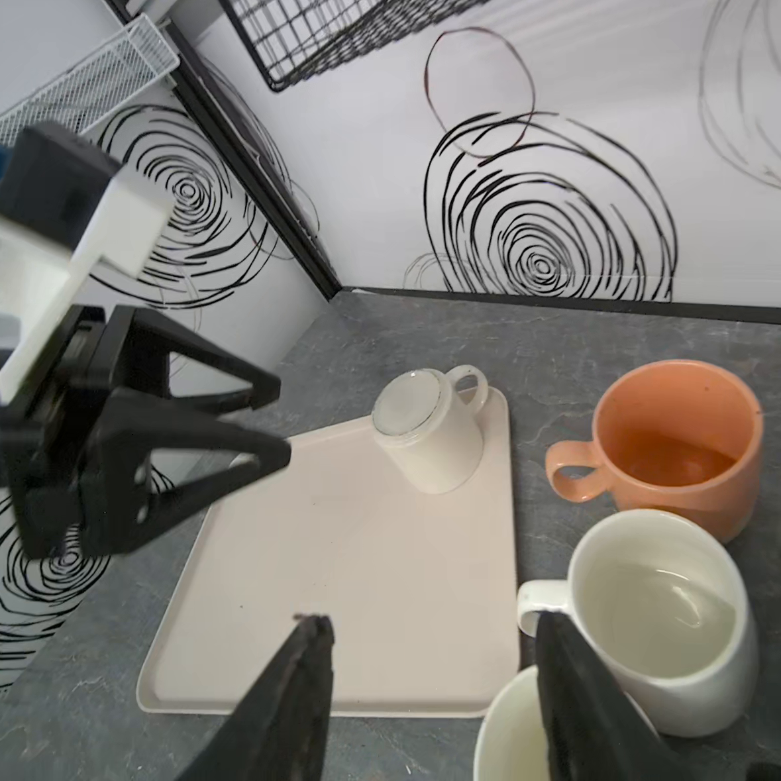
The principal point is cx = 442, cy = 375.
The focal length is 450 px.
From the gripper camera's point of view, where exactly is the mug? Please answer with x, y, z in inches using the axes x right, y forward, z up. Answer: (-0.1, 14.5, -1.6)
